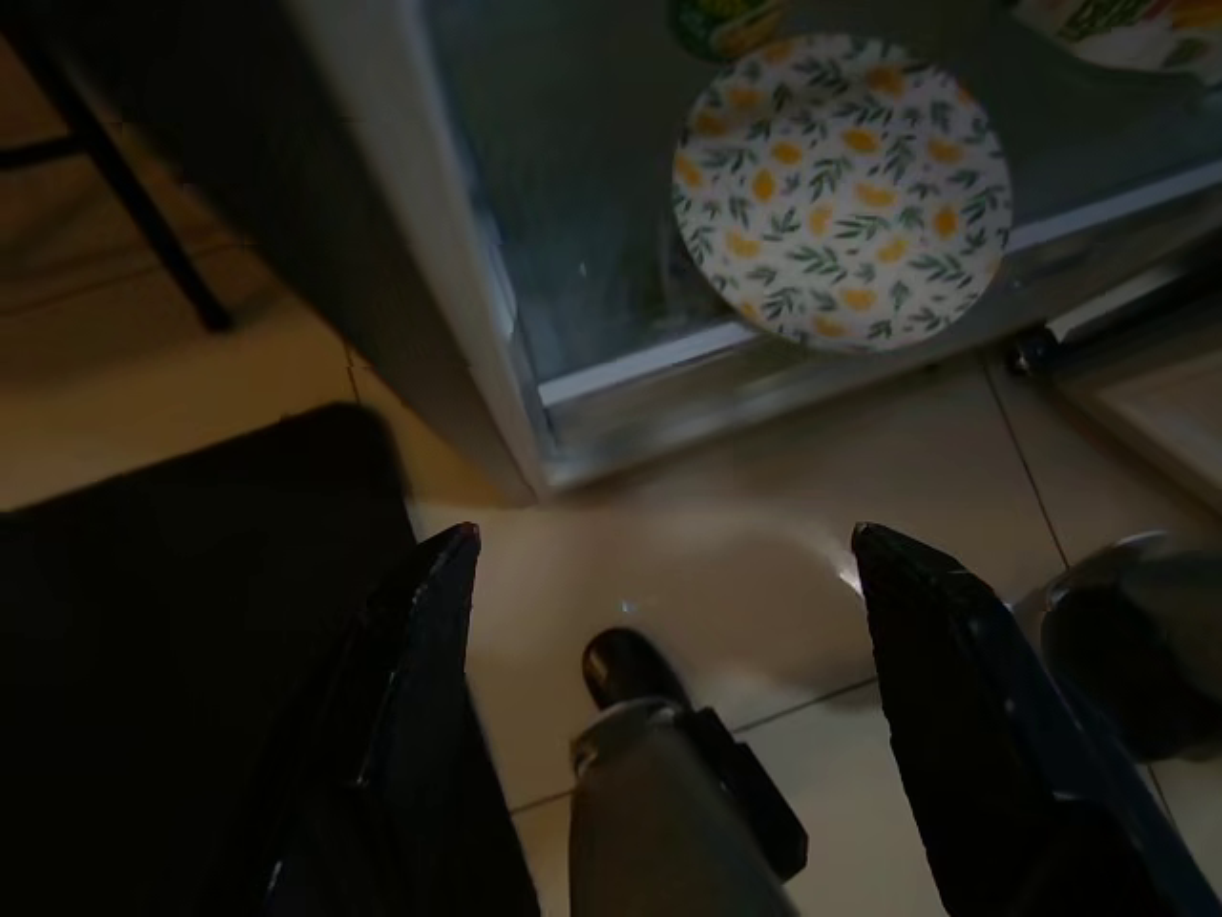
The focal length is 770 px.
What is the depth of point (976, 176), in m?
0.33
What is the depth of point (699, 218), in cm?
32.4
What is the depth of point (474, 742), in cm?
59.1
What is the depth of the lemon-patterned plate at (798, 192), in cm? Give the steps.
Real span ≈ 14.5 cm
Edge pixels: (673, 192), (1009, 192)
Span in the image = 1009 - 673 = 336 px
Distance from the camera = focal length · real span / span in the image = 770 · 14.5 / 336 = 33.2 cm
